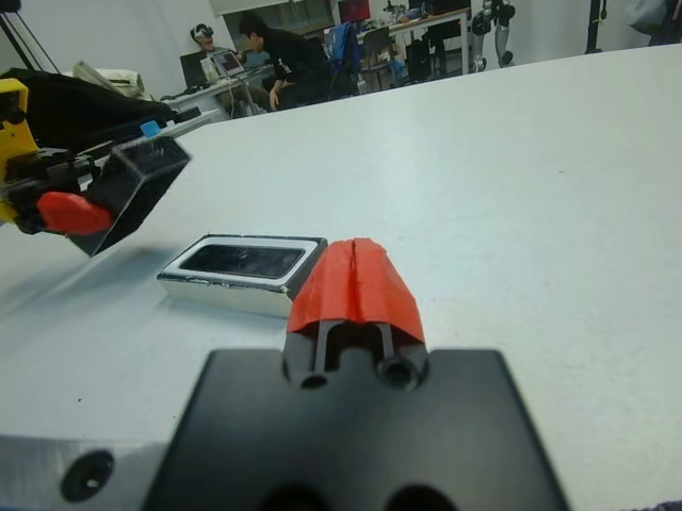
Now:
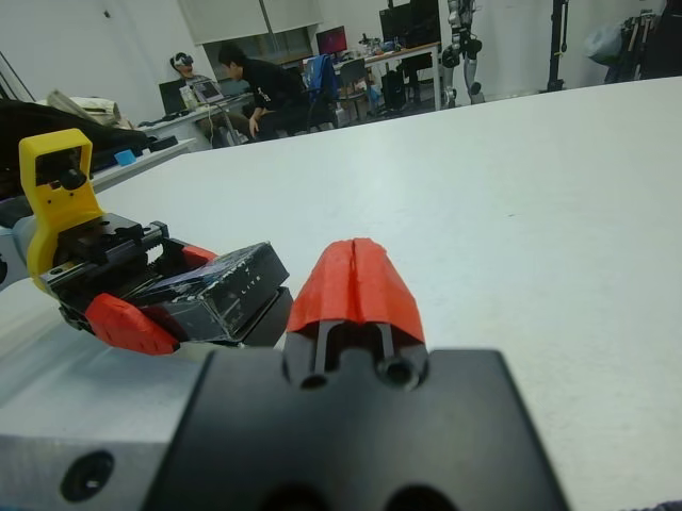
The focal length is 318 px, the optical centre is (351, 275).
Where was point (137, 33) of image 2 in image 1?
[158, 4]
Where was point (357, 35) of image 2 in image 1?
[381, 3]
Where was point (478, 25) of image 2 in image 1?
out of view
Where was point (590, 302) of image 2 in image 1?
out of view
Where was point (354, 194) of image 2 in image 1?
[384, 161]
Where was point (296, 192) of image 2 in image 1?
[322, 160]
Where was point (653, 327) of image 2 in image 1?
out of view
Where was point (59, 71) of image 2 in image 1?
[81, 45]
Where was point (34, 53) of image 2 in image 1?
[57, 26]
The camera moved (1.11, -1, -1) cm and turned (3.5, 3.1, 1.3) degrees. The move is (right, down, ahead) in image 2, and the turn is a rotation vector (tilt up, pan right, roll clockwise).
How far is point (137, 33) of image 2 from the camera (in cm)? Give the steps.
In image 1: (158, 4)
Lens distortion: too large to triangulate
Depth ~ 261.2 cm
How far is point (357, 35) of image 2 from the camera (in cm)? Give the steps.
In image 1: (381, 3)
Lens distortion: small
With the camera's turn undone = (381, 3) rotated by (-3.5, -3.1, -1.3) degrees = (357, 35)
Disparity in x = 357 - 357 = 0 px, too small to triangulate
Depth ~ 344.7 cm
